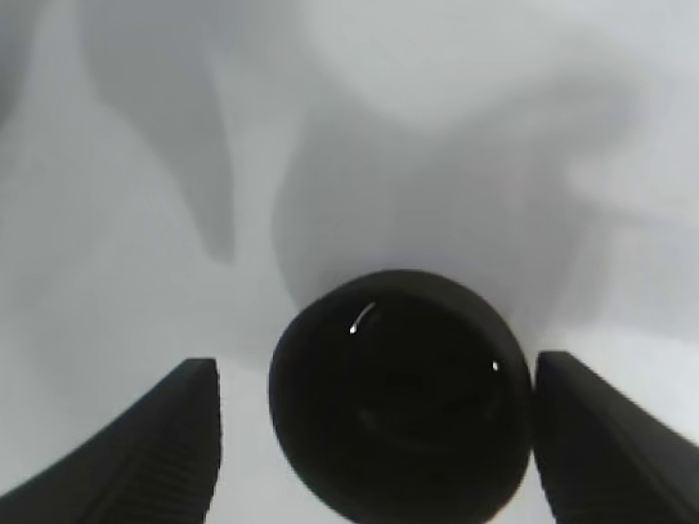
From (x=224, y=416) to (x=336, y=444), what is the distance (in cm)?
4.0

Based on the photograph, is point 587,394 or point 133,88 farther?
point 133,88

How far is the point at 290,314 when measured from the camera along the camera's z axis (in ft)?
0.504

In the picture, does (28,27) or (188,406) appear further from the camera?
(28,27)

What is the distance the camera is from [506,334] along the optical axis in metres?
0.138

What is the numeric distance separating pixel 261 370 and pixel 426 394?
45mm

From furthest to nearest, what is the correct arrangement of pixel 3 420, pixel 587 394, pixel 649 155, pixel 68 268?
1. pixel 3 420
2. pixel 68 268
3. pixel 649 155
4. pixel 587 394

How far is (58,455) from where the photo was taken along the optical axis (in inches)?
7.18

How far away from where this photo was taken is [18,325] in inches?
6.78

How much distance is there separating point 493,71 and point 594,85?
1.9cm

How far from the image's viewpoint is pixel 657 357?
5.43 inches

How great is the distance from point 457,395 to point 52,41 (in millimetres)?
118

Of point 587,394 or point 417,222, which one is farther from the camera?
point 417,222

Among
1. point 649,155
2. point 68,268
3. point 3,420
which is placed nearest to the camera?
point 649,155

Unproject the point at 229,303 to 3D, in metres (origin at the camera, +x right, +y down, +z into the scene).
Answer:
(-0.029, 0.010, 0.156)

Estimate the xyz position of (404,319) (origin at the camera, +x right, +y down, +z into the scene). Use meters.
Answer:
(0.011, 0.012, 0.130)

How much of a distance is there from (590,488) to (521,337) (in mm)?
50

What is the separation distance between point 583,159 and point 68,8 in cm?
11.5

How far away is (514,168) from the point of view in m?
0.132

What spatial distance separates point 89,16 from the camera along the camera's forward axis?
0.141 meters

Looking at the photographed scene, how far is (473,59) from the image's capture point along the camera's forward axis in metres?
0.127

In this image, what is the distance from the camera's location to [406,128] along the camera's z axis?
134 millimetres

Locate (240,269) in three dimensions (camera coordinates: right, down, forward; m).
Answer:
(-0.026, 0.002, 0.153)
